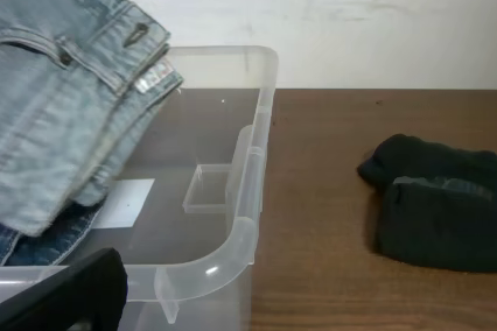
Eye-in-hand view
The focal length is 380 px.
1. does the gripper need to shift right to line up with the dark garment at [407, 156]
Yes
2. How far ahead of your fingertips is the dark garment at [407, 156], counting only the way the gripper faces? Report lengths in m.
The dark garment at [407, 156] is 0.271 metres ahead.
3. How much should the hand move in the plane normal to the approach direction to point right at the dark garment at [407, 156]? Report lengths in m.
You'd move 0.104 metres to the right and 0.115 metres down.
